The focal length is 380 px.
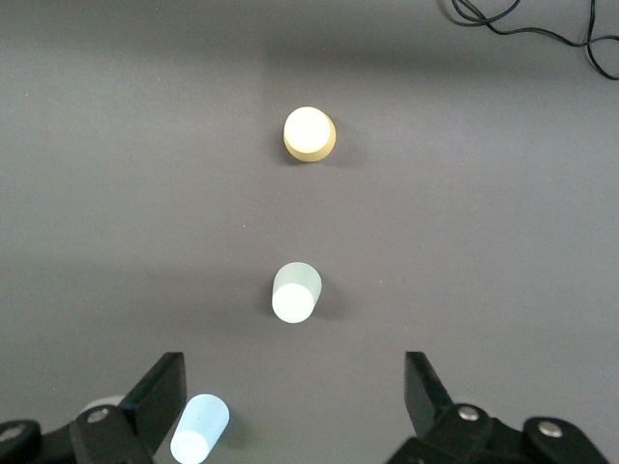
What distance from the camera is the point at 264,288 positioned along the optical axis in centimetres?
59.1

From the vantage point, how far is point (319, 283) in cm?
57.0

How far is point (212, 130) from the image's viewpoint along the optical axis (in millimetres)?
553

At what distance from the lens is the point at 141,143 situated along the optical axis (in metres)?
0.560

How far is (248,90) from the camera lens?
54.3 cm

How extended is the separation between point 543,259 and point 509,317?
0.103 metres

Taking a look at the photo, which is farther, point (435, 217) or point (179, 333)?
point (179, 333)

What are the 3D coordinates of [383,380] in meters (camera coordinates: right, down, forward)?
(0.117, 0.240, 0.610)

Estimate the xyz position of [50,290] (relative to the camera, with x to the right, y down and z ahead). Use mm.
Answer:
(-426, 93, 604)

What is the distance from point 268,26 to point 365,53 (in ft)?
0.468

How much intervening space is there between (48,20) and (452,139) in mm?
610

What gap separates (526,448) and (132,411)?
112 millimetres

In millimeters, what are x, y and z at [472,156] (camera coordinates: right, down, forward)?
(235, -114, 547)

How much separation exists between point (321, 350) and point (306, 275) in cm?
14.6

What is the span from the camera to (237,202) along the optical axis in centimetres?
57.0

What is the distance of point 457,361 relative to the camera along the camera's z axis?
0.600 m

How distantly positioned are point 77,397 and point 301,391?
38.4cm

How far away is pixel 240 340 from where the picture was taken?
0.607m

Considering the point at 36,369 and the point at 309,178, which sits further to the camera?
the point at 36,369

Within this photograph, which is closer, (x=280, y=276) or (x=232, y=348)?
(x=280, y=276)

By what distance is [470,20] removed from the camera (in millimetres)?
518
